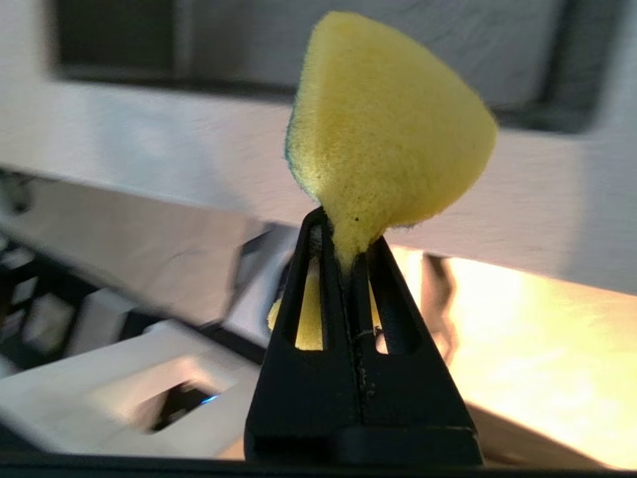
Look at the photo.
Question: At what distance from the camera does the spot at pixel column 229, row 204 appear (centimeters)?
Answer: 38.6 cm

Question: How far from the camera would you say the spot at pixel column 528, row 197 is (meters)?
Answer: 0.310 m

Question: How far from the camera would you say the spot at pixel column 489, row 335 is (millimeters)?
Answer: 1221 mm

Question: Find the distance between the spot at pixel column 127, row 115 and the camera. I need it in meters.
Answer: 0.403 m

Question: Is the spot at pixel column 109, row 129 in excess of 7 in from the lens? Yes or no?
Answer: Yes

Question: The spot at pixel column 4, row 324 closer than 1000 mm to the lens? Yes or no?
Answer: Yes

